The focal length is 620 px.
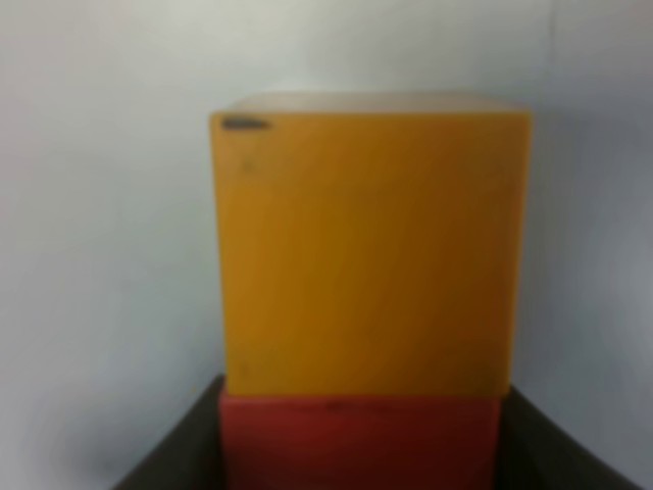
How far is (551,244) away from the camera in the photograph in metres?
0.14

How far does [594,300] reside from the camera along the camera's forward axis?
0.14m

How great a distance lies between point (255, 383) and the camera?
10.6 centimetres

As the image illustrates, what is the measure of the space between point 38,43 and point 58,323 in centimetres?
5.9

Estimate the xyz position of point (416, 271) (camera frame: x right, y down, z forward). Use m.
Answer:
(0.014, 0.004, 0.098)

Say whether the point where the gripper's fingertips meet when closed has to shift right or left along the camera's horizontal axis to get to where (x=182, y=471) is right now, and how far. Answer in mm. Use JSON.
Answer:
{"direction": "left", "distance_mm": 26}

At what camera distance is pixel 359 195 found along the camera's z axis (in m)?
0.10

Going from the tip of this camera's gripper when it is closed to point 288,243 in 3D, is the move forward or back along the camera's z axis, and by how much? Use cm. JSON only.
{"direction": "back", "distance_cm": 2.3}

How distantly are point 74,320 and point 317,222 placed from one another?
0.07 metres

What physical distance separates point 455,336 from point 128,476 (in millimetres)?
55

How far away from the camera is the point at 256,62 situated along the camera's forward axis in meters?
0.12

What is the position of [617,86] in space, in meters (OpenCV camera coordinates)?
(0.057, -0.032, 0.124)

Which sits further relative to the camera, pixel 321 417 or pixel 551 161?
pixel 551 161

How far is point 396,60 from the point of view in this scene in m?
0.12

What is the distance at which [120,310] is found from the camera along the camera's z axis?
0.14m

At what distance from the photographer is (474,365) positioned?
10.4 cm

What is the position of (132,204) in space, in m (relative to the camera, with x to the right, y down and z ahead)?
(-0.041, -0.009, 0.132)

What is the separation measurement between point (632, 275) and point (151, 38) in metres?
0.11

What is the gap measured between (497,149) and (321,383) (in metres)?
0.05

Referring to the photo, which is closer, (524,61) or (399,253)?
(399,253)

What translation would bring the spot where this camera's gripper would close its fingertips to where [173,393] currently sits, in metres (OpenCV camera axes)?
(-0.038, 0.004, 0.024)

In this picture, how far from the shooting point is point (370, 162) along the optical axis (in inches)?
3.65

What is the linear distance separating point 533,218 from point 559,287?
0.056 feet

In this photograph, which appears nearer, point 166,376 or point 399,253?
point 399,253

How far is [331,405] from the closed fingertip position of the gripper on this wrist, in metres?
0.01
